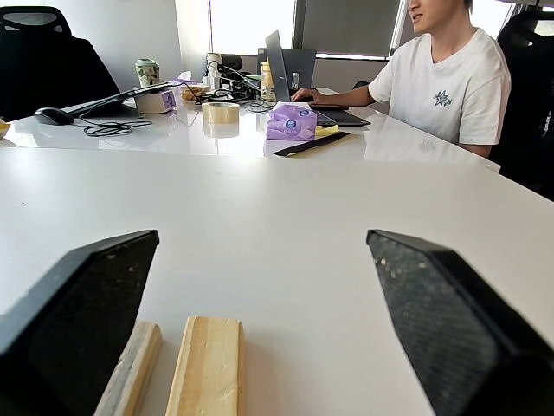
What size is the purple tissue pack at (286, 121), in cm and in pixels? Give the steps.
Real size: about 10.6 cm
Edges: (268, 121), (316, 123)
Apparent size = sqrt((316 - 268)^2 + (123 - 121)^2) = 48 px
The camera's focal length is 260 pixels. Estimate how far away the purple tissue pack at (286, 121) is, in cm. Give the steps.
Depth = focal length * real size / apparent size = 260 * 10.6 / 48 = 57.4 cm
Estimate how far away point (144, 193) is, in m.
0.347
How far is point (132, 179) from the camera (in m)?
0.384
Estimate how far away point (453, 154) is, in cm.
55.9
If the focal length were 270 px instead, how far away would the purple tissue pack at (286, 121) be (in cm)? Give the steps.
Depth = focal length * real size / apparent size = 270 * 10.6 / 48 = 59.6 cm
